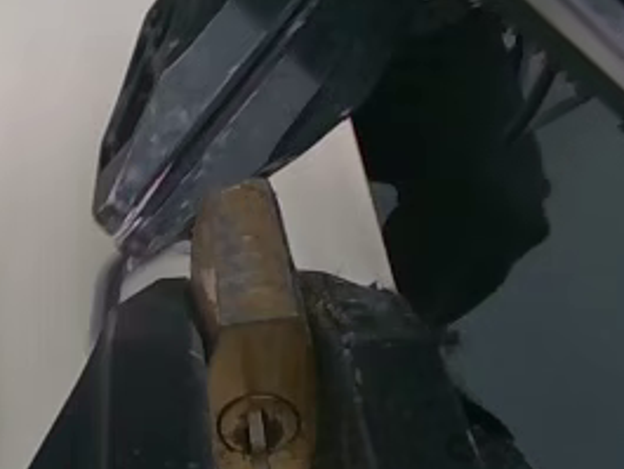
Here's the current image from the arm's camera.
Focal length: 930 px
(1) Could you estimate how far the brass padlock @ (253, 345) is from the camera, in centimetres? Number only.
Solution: 8.5
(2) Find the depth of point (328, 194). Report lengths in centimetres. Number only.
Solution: 40.0
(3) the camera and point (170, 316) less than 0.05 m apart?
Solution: nope
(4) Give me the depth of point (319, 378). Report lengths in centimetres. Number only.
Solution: 8.9
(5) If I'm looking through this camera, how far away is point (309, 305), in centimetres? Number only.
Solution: 9.3
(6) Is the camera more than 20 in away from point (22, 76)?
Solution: nope
